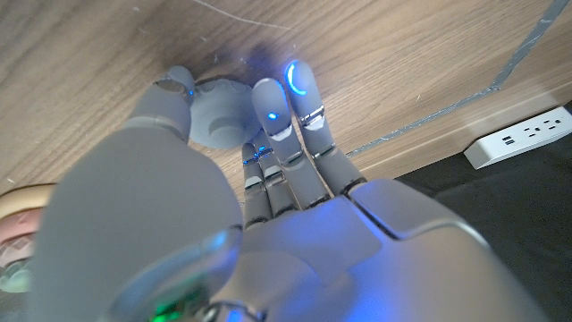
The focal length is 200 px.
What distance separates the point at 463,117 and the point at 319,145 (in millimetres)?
317

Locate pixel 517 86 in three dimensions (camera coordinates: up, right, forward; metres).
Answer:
(0.095, 0.307, 0.262)

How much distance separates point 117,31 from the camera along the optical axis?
0.323ft

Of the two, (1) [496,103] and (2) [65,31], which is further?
(1) [496,103]

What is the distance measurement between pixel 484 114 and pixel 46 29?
1.581 feet

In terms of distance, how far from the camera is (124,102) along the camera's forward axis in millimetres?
130

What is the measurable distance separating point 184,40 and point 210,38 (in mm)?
14

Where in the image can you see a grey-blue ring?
(221, 117)

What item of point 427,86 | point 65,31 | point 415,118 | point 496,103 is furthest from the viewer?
point 496,103

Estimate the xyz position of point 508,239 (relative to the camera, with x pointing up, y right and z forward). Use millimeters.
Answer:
(-133, 444, 393)

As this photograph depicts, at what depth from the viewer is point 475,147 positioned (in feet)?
1.382

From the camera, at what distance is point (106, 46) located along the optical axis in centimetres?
10.2

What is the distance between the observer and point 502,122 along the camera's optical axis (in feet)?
1.211

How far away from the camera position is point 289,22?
0.117m

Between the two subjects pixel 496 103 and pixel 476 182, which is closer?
pixel 496 103

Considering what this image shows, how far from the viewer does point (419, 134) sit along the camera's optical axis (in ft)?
1.009

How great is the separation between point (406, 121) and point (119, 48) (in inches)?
11.43

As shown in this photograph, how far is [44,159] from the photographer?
0.150 meters
